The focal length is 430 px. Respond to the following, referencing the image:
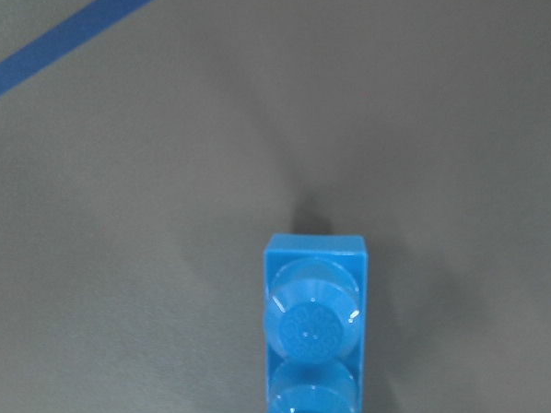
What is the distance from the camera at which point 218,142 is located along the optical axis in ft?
0.509

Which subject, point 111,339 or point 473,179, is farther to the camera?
point 111,339

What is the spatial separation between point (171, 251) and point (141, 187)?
27 mm

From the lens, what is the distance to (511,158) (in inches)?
5.63

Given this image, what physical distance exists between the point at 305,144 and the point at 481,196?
63mm

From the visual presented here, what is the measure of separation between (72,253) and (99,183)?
1.23 inches

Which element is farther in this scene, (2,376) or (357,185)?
(2,376)

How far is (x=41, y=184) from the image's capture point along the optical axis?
16.7 cm

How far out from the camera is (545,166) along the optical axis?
5.60 inches

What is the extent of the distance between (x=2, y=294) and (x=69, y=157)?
6.8 cm

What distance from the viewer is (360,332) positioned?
0.127m

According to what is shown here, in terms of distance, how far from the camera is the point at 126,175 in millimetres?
162

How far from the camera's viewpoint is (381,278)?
0.515 ft

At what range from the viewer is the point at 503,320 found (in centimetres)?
15.4

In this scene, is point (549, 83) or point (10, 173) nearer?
point (549, 83)

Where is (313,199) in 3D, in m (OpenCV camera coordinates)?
(0.014, -0.002, 0.155)

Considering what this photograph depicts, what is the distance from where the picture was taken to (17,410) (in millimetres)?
190

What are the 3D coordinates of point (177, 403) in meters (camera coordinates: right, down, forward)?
(-0.041, 0.082, 0.178)

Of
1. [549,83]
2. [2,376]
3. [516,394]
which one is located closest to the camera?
[549,83]

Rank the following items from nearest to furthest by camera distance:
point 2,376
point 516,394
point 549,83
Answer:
1. point 549,83
2. point 516,394
3. point 2,376

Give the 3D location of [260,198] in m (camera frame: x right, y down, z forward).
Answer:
(-0.006, -0.003, 0.157)

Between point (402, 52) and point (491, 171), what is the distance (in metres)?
0.050

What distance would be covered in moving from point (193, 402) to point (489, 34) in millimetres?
176
